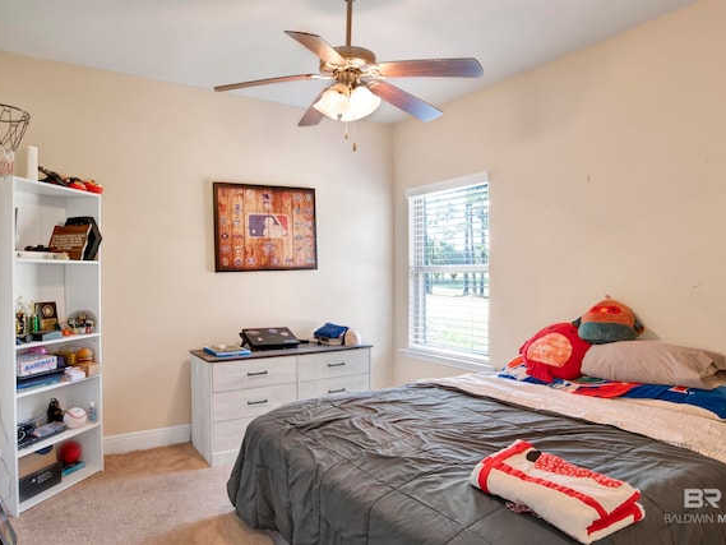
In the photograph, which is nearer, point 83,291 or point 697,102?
point 697,102

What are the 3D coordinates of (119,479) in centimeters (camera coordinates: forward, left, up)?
(291, 145, -123)

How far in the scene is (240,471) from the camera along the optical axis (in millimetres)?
2306

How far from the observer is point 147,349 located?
3.45 m

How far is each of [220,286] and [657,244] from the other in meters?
2.89

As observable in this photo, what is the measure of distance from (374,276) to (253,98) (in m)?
1.80

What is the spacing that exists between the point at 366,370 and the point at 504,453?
2.34 meters

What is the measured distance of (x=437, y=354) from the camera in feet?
13.5

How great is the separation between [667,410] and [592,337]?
2.04 feet

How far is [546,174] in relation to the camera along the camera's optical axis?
323cm

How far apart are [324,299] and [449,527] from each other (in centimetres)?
301

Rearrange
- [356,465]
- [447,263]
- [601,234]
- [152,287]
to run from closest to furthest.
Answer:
[356,465], [601,234], [152,287], [447,263]

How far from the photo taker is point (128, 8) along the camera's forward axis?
254 centimetres

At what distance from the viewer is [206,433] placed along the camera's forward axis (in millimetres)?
3238

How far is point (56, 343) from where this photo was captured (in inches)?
120

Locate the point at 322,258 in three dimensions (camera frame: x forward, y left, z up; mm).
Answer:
(4182, 349, 120)

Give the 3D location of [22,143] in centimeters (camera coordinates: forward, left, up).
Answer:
(304, 212, 80)

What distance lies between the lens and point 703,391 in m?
2.15

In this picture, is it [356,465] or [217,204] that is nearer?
[356,465]

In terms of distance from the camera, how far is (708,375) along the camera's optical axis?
222 centimetres

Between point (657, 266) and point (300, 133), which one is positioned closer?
point (657, 266)

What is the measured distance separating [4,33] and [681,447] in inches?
152

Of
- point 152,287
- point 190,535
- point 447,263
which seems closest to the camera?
point 190,535
